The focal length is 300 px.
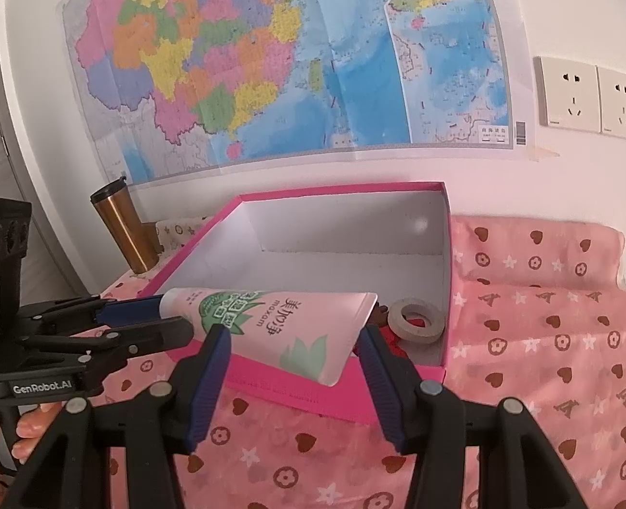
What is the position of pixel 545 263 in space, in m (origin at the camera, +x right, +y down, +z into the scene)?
(0.309, 0.012, 0.304)

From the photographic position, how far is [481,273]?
0.344 meters

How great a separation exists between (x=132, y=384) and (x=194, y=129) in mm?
417

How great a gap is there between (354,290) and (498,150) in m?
0.253

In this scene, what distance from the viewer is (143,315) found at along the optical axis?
7.39 inches

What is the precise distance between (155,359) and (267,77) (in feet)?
1.349

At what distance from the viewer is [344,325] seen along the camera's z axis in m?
0.123

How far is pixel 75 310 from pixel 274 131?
350 mm

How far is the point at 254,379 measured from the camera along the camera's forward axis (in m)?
0.239

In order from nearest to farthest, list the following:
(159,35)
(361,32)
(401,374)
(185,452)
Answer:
1. (185,452)
2. (401,374)
3. (361,32)
4. (159,35)

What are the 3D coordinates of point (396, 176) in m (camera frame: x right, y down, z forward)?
(0.110, -0.102, 0.373)

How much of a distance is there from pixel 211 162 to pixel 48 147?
3.194 ft

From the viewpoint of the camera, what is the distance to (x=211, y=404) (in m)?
0.081

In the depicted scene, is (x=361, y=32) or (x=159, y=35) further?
(x=159, y=35)

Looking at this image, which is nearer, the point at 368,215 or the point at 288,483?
the point at 288,483

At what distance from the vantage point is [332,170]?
406 mm

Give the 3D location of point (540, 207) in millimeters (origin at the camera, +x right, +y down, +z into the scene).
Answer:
(298, -61, 299)

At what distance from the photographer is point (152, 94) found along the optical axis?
447mm

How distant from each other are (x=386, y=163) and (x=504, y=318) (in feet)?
0.786

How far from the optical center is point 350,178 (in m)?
0.402

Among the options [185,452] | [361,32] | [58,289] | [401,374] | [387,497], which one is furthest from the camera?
[58,289]

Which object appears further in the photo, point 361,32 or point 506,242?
point 506,242

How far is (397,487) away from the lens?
0.544ft
